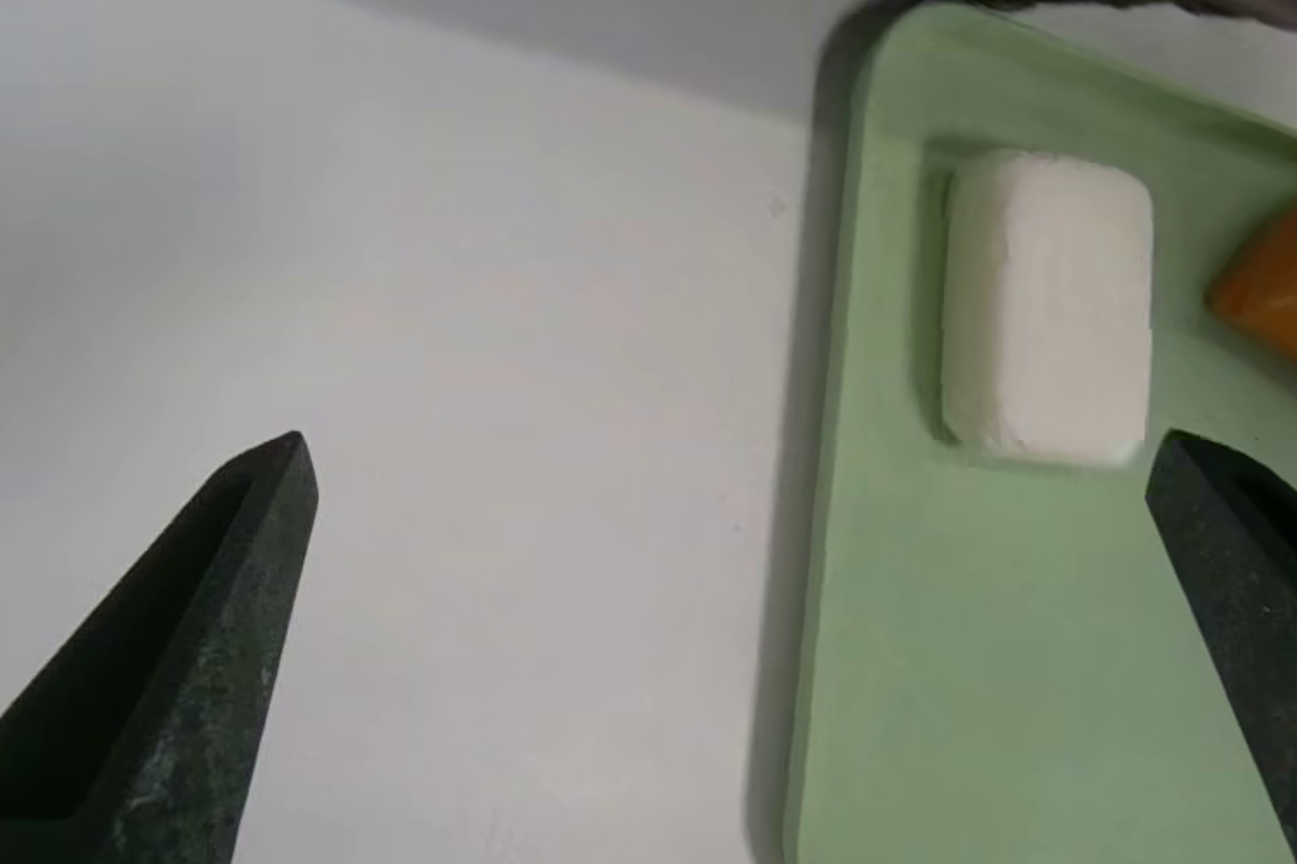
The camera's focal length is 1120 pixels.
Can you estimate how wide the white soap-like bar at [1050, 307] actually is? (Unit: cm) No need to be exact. Just about 6 centimeters.
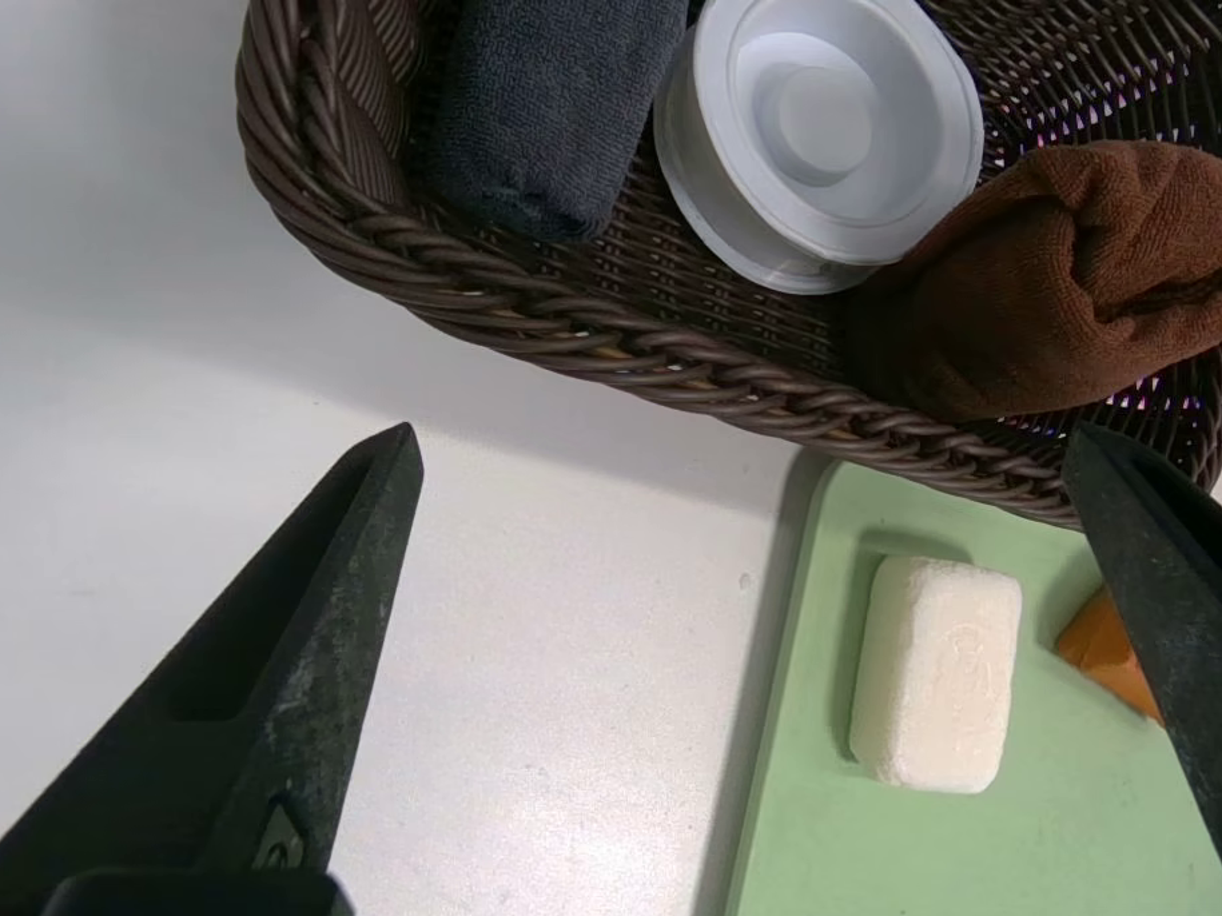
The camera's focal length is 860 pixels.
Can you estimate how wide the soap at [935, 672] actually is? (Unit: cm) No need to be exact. Just about 6 centimeters.
